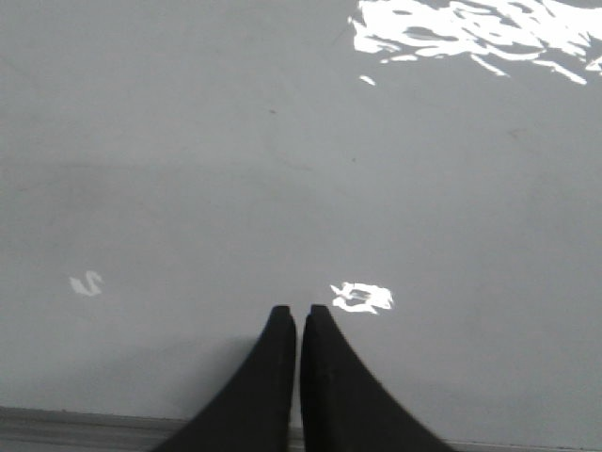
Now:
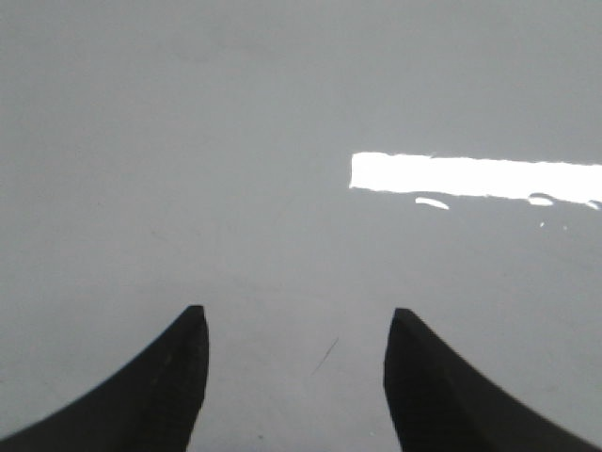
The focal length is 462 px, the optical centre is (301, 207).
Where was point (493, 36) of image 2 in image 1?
out of view
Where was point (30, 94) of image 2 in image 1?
out of view
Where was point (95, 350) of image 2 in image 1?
[61, 23]
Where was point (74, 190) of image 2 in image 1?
out of view
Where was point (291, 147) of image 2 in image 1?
out of view
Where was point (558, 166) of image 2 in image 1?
out of view
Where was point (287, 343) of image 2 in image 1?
[301, 12]
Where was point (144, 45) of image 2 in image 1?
out of view
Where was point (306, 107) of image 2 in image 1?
out of view
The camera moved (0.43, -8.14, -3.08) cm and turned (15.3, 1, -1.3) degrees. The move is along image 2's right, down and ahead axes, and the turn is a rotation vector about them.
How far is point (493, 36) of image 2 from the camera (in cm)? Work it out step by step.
In image 1: out of view, so can't triangulate
Estimated depth ≈ 25.6 cm
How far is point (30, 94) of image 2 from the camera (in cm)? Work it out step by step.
In image 1: out of view, so can't triangulate
Estimated depth ≈ 24.1 cm
